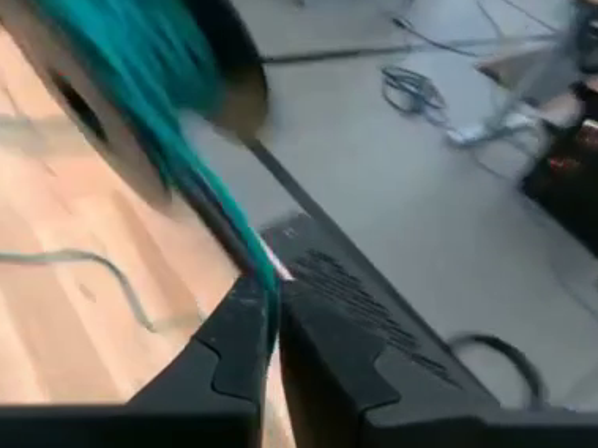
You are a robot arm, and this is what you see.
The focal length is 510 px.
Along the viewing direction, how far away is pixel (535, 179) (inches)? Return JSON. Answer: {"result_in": 91.3}
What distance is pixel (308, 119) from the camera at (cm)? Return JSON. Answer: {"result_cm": 211.4}
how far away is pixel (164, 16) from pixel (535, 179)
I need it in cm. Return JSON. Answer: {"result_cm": 243.5}
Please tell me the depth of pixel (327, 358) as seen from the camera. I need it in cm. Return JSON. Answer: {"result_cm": 7.2}
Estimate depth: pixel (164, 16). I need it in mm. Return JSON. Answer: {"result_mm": 112}
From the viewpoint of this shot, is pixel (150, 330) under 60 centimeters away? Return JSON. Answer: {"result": true}
